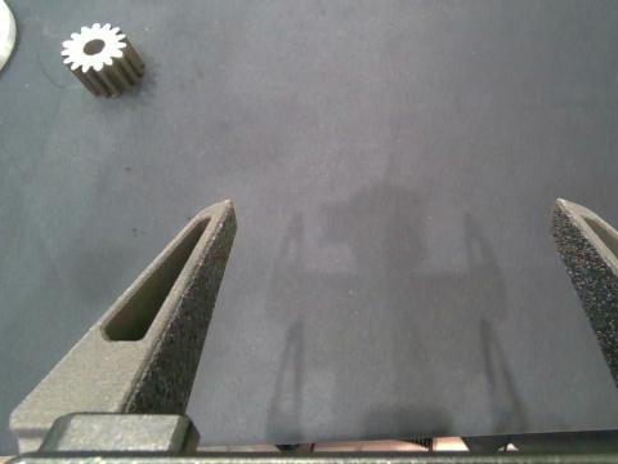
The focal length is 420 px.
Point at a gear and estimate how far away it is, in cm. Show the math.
Position in the image: (104, 62)
Endpoints: (80, 80), (127, 38)
Size in pixels = √((127 − 80)² + (80 − 38)²) = 63 px
True size ≈ 4.2 cm
Distance = focal length × true size / size in pixels = 420 × 4.2 / 63 = 28.0 cm
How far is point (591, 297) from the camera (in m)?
0.102
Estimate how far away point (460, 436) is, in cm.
20.5
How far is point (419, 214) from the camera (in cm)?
25.1
